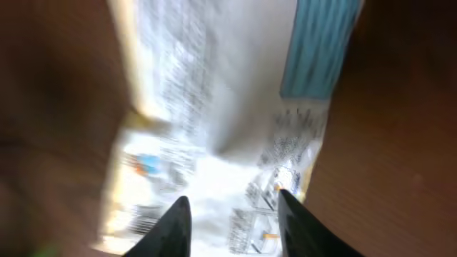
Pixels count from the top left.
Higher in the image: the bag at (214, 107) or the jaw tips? the bag at (214, 107)
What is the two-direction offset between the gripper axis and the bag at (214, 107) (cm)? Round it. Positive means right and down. (-1, -2)
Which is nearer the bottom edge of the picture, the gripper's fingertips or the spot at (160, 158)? the gripper's fingertips
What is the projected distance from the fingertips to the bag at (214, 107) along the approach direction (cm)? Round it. 7
